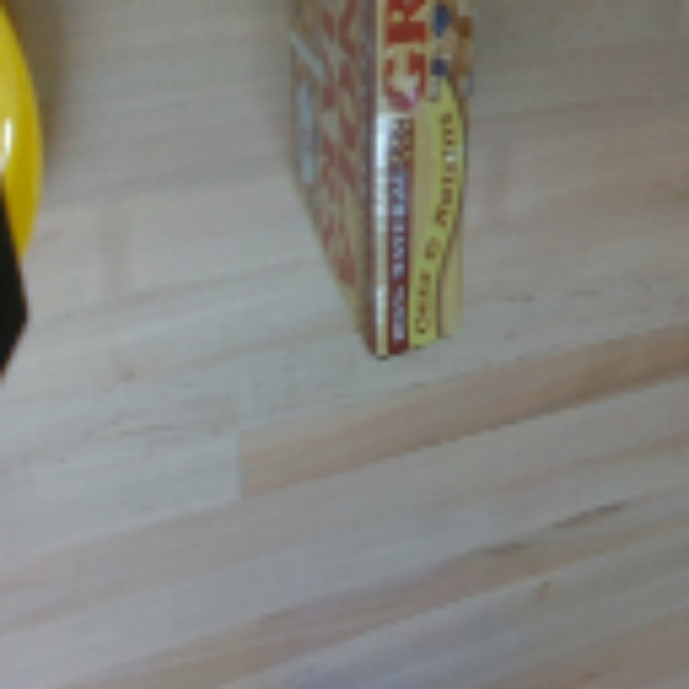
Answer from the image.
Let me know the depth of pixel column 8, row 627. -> 0.41m
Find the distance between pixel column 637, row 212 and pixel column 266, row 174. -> 0.25m
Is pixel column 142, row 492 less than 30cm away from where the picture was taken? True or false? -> False
